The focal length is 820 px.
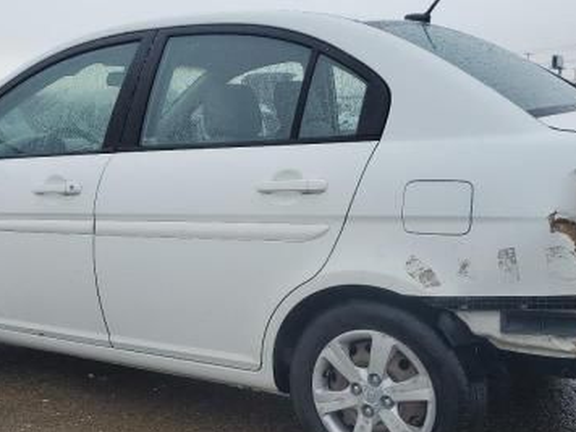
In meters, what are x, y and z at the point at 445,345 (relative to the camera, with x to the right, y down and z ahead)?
(0.53, 0.43, 2.71)

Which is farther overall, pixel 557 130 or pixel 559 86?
pixel 559 86

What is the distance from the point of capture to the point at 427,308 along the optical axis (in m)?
2.77

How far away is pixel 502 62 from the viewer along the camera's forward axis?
3.34 metres

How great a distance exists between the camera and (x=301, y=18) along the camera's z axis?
10.4ft

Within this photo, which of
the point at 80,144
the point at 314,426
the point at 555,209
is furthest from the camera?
the point at 80,144

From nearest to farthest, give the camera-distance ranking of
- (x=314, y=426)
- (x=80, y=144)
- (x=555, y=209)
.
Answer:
(x=555, y=209) → (x=314, y=426) → (x=80, y=144)

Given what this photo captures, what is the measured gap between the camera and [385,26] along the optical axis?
3.19 meters

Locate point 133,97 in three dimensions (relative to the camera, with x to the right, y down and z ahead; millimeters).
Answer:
(-643, -490, 3470)

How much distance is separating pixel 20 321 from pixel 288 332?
143cm

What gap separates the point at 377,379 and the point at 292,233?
60 cm

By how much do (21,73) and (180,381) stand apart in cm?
166

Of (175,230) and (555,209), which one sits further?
(175,230)

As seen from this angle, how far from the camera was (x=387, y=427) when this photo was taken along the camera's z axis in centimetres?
285

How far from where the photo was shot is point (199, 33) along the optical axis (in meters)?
3.43

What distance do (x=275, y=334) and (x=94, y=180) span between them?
1.03 m

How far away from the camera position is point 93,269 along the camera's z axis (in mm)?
3445

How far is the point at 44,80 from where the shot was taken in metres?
3.83

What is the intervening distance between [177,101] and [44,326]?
1.21m

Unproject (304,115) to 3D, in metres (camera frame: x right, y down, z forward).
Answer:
(0.06, -0.36, 3.03)

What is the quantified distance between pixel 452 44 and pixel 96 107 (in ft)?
5.00

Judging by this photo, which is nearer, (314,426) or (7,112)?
(314,426)

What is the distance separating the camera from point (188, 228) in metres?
3.16
